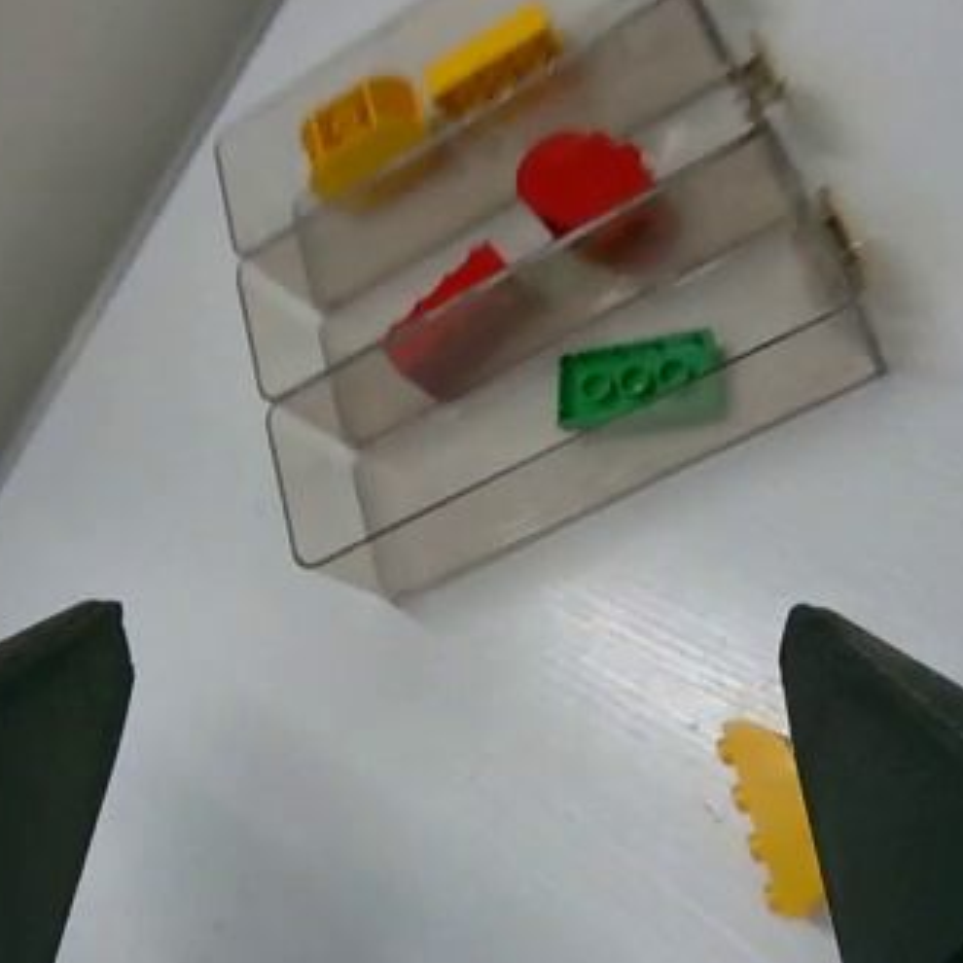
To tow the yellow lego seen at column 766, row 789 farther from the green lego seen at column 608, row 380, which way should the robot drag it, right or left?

Right.

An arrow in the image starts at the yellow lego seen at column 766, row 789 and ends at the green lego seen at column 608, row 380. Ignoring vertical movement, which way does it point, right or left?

Left.

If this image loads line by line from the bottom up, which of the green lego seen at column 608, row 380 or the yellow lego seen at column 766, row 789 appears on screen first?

The yellow lego.

